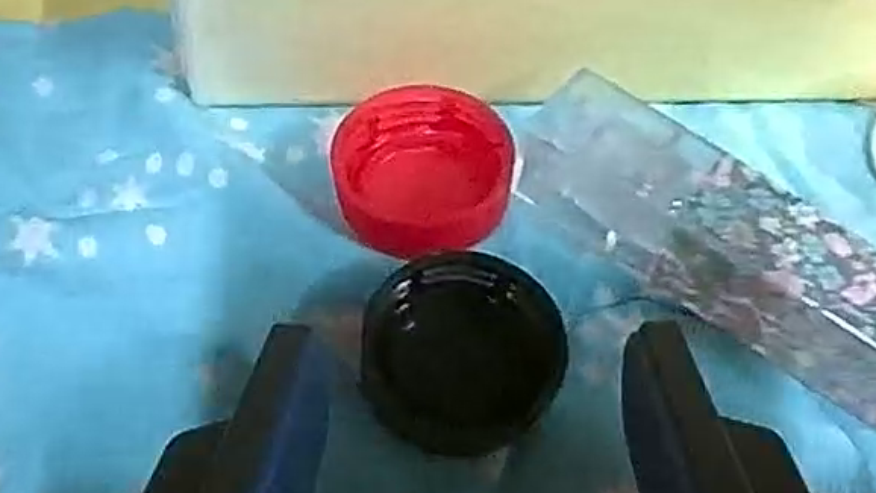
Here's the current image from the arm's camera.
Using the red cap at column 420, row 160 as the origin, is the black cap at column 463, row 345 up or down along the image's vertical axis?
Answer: Down
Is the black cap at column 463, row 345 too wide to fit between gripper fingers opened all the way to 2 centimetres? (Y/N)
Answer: Y
